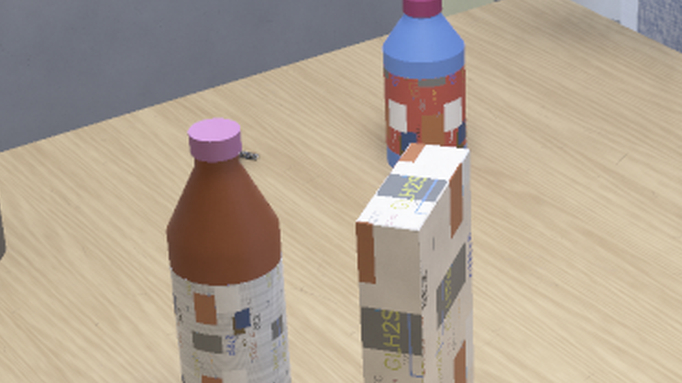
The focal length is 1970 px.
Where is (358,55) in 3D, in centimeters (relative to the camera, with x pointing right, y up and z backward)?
(1.5, 11.9, -173.0)

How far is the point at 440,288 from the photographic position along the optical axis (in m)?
1.117

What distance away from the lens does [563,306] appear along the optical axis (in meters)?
1.343

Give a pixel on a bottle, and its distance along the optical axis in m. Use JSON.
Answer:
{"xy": [424, 77], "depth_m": 1.484}

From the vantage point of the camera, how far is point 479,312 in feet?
4.405

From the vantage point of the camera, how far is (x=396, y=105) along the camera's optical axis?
59.25 inches

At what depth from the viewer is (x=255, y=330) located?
45.85 inches

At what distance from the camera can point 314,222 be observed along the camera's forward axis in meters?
1.466

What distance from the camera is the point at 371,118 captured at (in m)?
1.619

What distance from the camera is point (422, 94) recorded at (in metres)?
1.490
